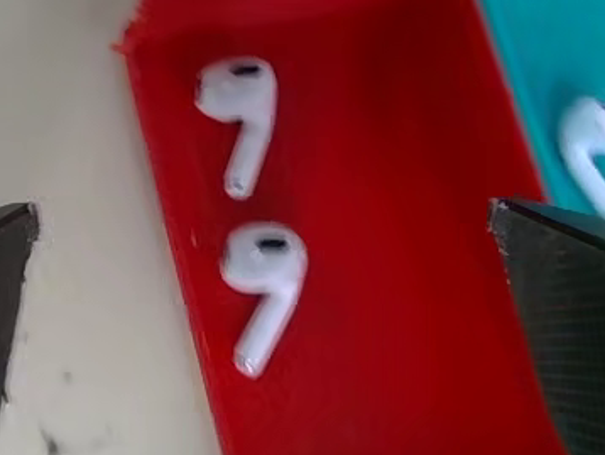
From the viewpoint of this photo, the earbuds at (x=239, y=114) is 171 millimetres away.
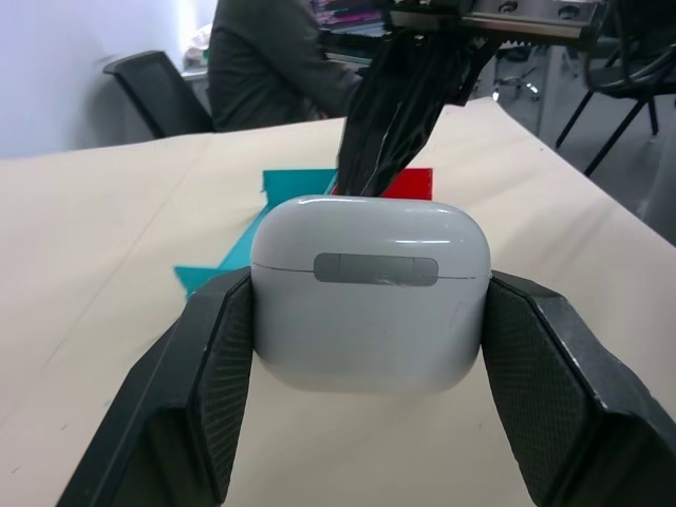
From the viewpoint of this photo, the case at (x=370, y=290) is 85 millimetres away.
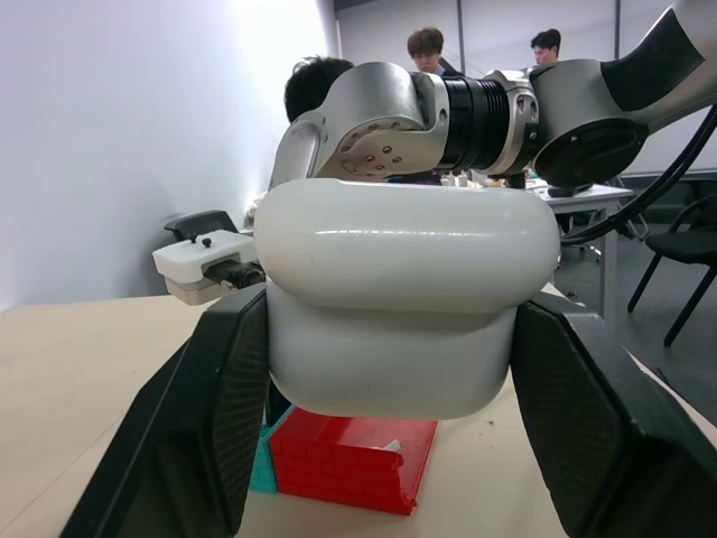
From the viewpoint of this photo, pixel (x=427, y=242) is 74 millimetres away.
